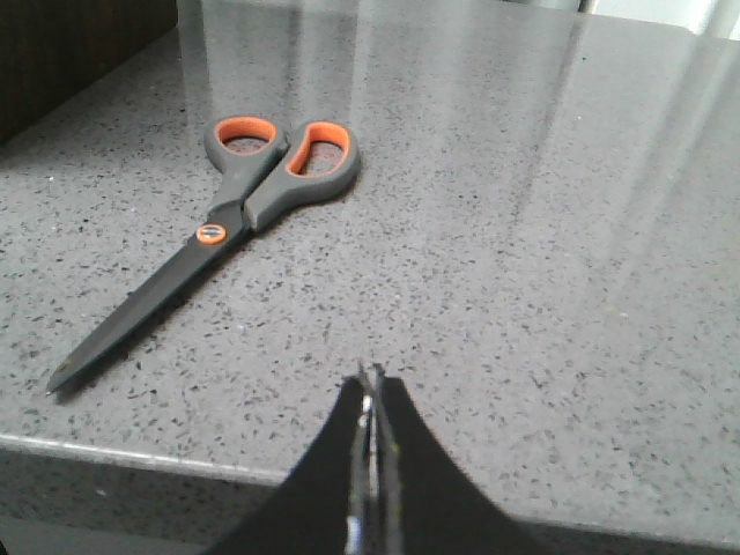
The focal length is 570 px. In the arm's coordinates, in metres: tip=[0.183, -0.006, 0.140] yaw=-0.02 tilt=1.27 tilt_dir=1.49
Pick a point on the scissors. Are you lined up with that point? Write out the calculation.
Scissors: at (242, 208)
Going straight down, the gripper lands at: (350, 534)
Gap right in the picture ≈ -0.051 m
Gap up in the picture ≈ 0.139 m
Picture right, in the arm's axes = (cos(yaw), sin(yaw)) = (cos(-0.02), sin(-0.02)) = (1.000, -0.020)
Picture up, in the arm's axes = (-sin(yaw), cos(yaw)) = (0.020, 1.000)
Move = gap right · picture right + gap up · picture up = -0.051 · (1.000, -0.020) + 0.139 · (0.020, 1.000) = (-0.048, 0.140) m
New position = tip + move = (0.183, -0.006) + (-0.048, 0.140) = (0.135, 0.134) m
Distance to move = √((-0.048)² + 0.140²) = 0.148 m
Lined up (within 0.02 m)? 0.148 ≥ 0.02, so no
